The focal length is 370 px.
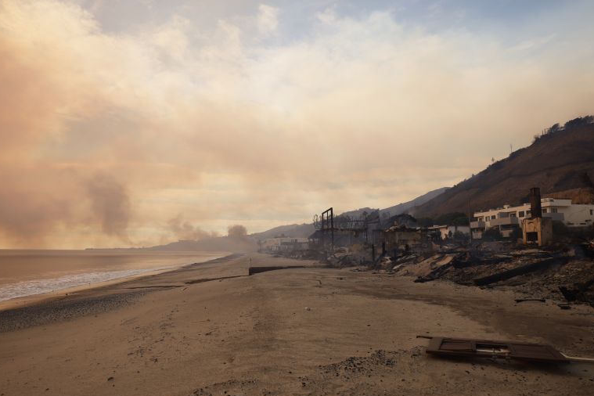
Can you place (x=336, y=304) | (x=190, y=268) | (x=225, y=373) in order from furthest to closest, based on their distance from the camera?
(x=190, y=268) > (x=336, y=304) > (x=225, y=373)

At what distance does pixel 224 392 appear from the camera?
6347mm

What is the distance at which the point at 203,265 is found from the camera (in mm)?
63089

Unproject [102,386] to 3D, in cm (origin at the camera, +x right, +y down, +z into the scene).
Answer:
(-395, 384, 725)

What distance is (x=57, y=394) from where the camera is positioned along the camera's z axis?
280 inches

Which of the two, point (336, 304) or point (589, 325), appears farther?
point (336, 304)

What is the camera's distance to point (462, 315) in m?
12.2

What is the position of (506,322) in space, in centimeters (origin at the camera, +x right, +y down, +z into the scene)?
(641, 384, 1117)

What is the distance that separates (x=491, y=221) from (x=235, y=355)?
6856cm

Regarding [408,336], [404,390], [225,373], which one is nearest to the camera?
[404,390]

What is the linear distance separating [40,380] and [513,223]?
68838 mm

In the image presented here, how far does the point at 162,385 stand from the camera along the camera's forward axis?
22.8 ft

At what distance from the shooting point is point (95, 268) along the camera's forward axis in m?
60.9

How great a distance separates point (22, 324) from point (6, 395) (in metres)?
10.2

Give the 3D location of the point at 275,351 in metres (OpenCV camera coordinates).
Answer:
(-0.49, 3.60, 8.43)

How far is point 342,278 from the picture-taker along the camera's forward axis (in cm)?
2589

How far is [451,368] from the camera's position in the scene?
7019 millimetres

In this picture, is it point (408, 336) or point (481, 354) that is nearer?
point (481, 354)

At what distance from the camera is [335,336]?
9.58m

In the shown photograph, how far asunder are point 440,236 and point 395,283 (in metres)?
38.3

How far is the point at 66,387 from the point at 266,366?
13.8ft

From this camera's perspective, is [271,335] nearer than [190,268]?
Yes

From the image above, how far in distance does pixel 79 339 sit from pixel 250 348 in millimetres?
6976
